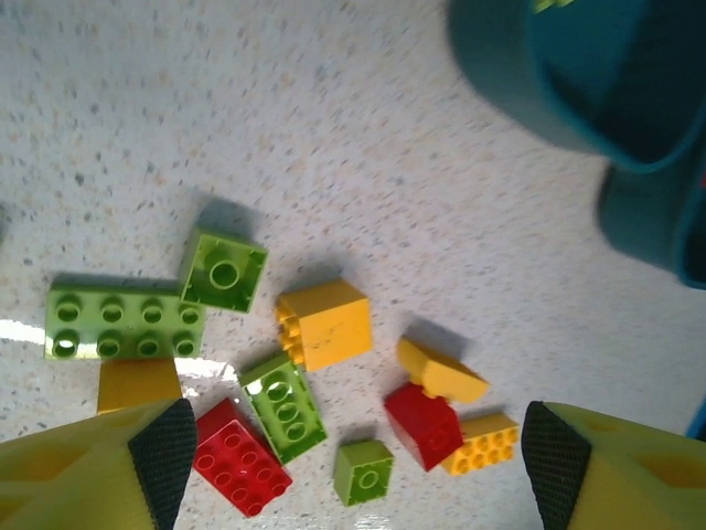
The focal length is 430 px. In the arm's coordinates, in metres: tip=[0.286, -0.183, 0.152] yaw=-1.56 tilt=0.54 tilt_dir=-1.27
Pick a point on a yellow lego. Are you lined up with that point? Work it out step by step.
Yellow lego: pixel (324, 319)
Spot straight below the gripper: (226, 267)
Gap right in the image ≈ 0.043 m
Gap up in the image ≈ -0.030 m
Image right, in the arm's axes = (cos(yaw), sin(yaw)) = (cos(-1.56), sin(-1.56)) = (0.011, -1.000)
Image up, in the arm's axes = (-sin(yaw), cos(yaw)) = (1.000, 0.011)
Move = gap right · image right + gap up · image up = 0.043 · (0.011, -1.000) + (-0.030) · (1.000, 0.011) = (-0.030, -0.043) m
Target = tip + move = (0.286, -0.183) + (-0.030, -0.043) = (0.256, -0.226) m
Distance to move = √((-0.030)² + (-0.043)²) = 0.052 m
Lined up (within 0.02 m)? 0.052 ≥ 0.02, so no
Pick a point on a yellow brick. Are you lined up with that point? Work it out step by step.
Yellow brick: pixel (445, 378)
Spot straight below the gripper: (226, 267)
Gap right in the image ≈ 0.121 m
Gap up in the image ≈ -0.088 m
Image right, in the arm's axes = (cos(yaw), sin(yaw)) = (cos(-1.56), sin(-1.56)) = (0.011, -1.000)
Image up, in the arm's axes = (-sin(yaw), cos(yaw)) = (1.000, 0.011)
Move = gap right · image right + gap up · image up = 0.121 · (0.011, -1.000) + (-0.088) · (1.000, 0.011) = (-0.087, -0.122) m
Target = tip + move = (0.286, -0.183) + (-0.087, -0.122) = (0.199, -0.305) m
Distance to move = √((-0.087)² + (-0.122)²) = 0.150 m
Lined up (within 0.02 m)? 0.150 ≥ 0.02, so no
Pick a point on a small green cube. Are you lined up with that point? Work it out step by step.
Small green cube: pixel (364, 463)
Spot straight below the gripper: (226, 267)
Gap right in the image ≈ 0.070 m
Gap up in the image ≈ -0.140 m
Image right, in the arm's axes = (cos(yaw), sin(yaw)) = (cos(-1.56), sin(-1.56)) = (0.011, -1.000)
Image up, in the arm's axes = (-sin(yaw), cos(yaw)) = (1.000, 0.011)
Move = gap right · image right + gap up · image up = 0.070 · (0.011, -1.000) + (-0.140) · (1.000, 0.011) = (-0.139, -0.072) m
Target = tip + move = (0.286, -0.183) + (-0.139, -0.072) = (0.147, -0.255) m
Distance to move = √((-0.139)² + (-0.072)²) = 0.157 m
Lined up (within 0.02 m)? 0.157 ≥ 0.02, so no
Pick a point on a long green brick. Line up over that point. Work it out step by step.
Long green brick: pixel (276, 387)
Spot straight below the gripper: (226, 267)
Gap right in the image ≈ 0.023 m
Gap up in the image ≈ -0.078 m
Image right, in the arm's axes = (cos(yaw), sin(yaw)) = (cos(-1.56), sin(-1.56)) = (0.011, -1.000)
Image up, in the arm's axes = (-sin(yaw), cos(yaw)) = (1.000, 0.011)
Move = gap right · image right + gap up · image up = 0.023 · (0.011, -1.000) + (-0.078) · (1.000, 0.011) = (-0.078, -0.024) m
Target = tip + move = (0.286, -0.183) + (-0.078, -0.024) = (0.208, -0.207) m
Distance to move = √((-0.078)² + (-0.024)²) = 0.082 m
Already lined up (within 0.02 m)? 0.082 ≥ 0.02, so no
